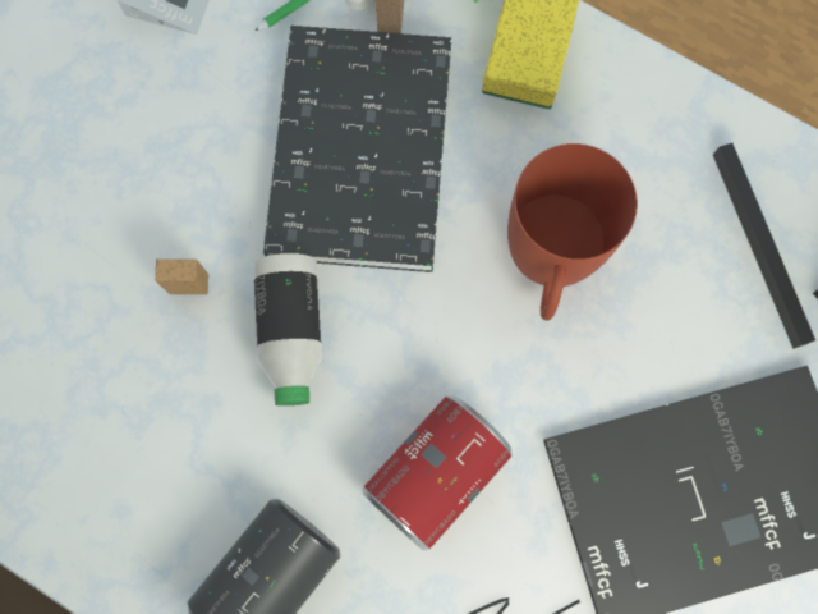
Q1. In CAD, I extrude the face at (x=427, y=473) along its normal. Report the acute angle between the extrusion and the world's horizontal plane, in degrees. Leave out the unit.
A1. 83

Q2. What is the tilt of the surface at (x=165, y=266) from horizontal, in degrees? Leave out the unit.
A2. 1

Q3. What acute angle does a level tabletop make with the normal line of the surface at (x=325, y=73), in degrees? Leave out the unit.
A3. 90

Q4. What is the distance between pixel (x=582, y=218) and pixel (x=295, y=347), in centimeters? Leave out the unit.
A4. 28.5

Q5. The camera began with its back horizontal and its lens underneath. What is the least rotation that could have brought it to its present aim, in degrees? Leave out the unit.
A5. 13

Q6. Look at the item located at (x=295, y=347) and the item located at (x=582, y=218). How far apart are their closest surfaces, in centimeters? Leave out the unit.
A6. 16.9

